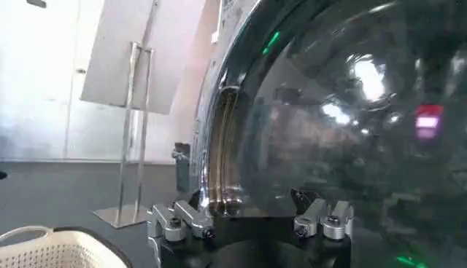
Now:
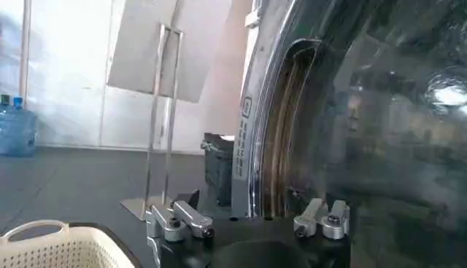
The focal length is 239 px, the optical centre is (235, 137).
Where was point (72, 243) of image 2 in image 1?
[56, 246]
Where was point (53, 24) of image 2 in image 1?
[12, 33]
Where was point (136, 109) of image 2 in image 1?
[104, 121]
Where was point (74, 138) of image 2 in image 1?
[36, 152]
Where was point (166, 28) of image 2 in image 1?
[138, 47]
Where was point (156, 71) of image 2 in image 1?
[128, 85]
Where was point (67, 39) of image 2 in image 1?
[28, 50]
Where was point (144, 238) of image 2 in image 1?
[119, 244]
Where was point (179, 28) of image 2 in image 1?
[150, 46]
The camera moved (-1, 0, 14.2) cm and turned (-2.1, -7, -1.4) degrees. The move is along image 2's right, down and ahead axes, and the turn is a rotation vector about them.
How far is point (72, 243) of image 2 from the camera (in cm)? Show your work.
In image 1: (56, 246)
Lens distortion: small
Without the rotation = (56, 246) rotated by (2.1, 7, 1.4) degrees = (98, 224)
Shift in x = 98 - 72 = 26 px
Pixels from centre = 98 - 235 = -137 px
Depth = (focal length * move right - pixels from centre * move ahead) / shift = (239 * (-1) - (-137) * 14.2) / 26 = (-239 - (-1945.4)) / 26 = 1706.4 / 26 = 65.6 cm
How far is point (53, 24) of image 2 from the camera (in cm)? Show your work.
In image 1: (12, 33)
Lens distortion: small
Without the rotation = (12, 33) rotated by (2.1, 7, 1.4) degrees = (61, 28)
Shift in x = 61 - 53 = 8 px, too small to triangulate
Depth by eye ≈ 270.5 cm
